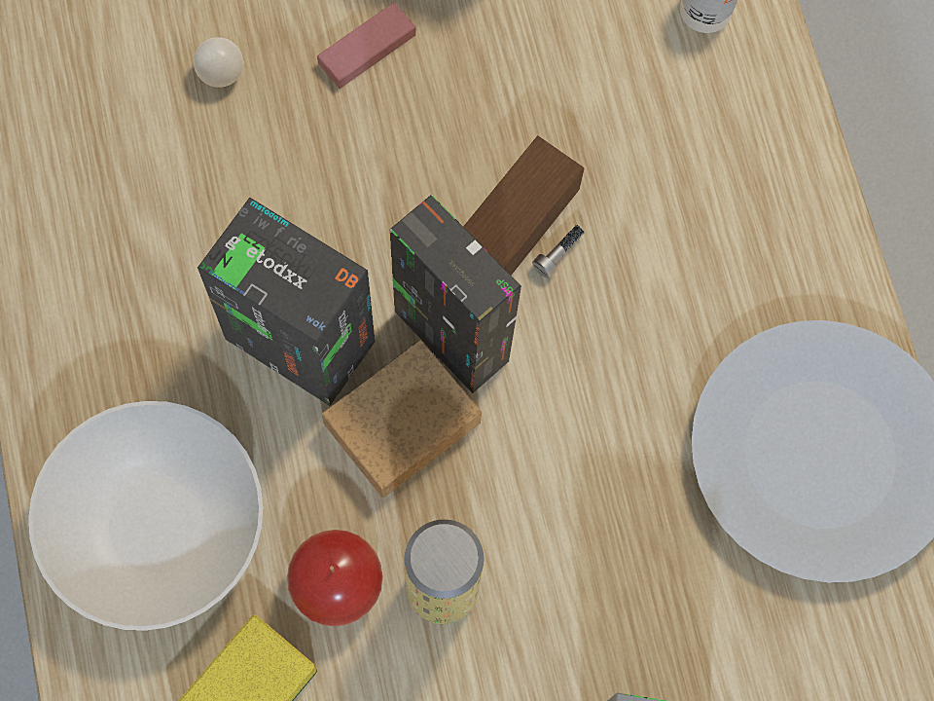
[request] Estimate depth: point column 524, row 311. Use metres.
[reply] 1.26 m
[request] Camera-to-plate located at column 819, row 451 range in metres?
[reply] 1.23 m
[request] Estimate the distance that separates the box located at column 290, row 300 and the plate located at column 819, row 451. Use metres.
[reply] 0.43 m
